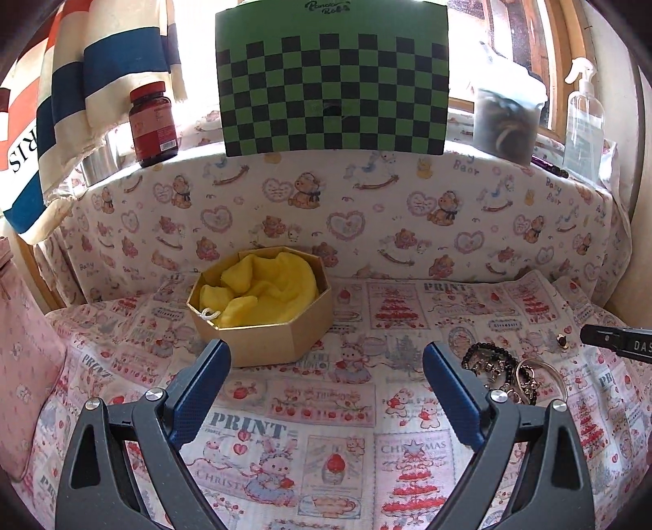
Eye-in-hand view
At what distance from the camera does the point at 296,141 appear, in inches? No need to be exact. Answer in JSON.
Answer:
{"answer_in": 7}
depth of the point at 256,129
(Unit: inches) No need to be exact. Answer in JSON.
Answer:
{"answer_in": 6}
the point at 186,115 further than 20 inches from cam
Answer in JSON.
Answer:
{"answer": false}
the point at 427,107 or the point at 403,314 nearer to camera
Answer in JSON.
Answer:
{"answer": "point at 427,107"}
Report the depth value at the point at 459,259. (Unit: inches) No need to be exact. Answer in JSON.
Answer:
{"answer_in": 10}
